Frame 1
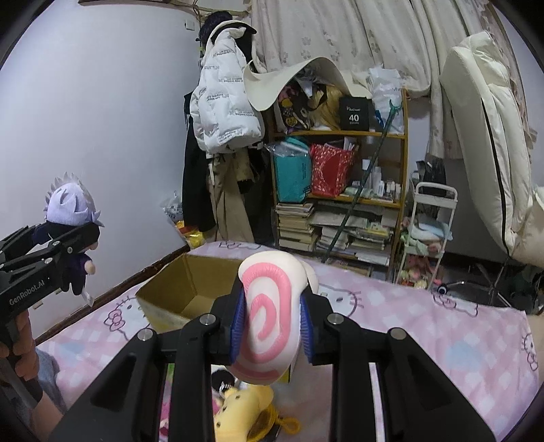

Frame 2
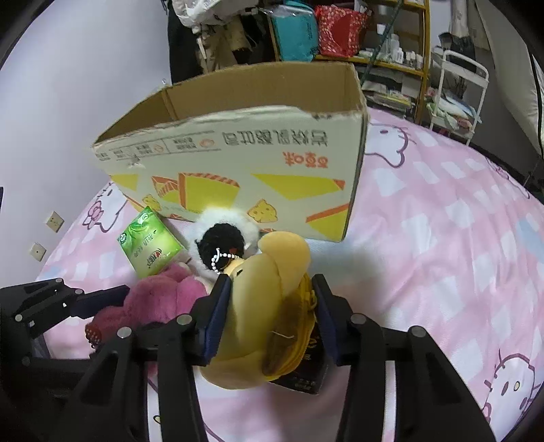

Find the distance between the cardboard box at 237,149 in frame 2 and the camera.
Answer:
4.5 in
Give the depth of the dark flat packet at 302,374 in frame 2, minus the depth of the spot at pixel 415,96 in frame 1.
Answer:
-23.7 in
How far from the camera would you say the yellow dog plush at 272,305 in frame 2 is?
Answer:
4.0 in
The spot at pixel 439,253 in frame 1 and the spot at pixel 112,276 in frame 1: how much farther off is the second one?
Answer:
11.7 in
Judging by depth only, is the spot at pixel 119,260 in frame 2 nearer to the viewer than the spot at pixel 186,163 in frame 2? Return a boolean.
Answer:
false
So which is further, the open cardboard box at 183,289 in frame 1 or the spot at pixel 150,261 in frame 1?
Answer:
the spot at pixel 150,261 in frame 1
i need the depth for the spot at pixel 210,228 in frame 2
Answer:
6.2 in
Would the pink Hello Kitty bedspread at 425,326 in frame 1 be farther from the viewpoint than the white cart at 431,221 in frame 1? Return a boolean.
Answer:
false
